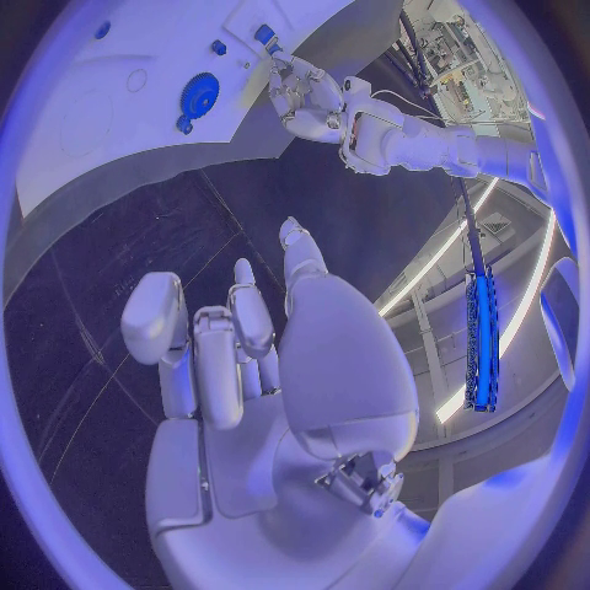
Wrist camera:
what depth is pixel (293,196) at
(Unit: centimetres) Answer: roughly 88.6 cm
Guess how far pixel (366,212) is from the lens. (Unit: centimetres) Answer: roughly 96.0 cm
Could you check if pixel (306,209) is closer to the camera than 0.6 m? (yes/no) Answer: no
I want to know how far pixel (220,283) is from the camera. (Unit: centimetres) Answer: roughly 73.6 cm
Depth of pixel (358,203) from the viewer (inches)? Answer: roughly 36.9 in
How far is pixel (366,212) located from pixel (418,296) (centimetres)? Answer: roughly 209.5 cm
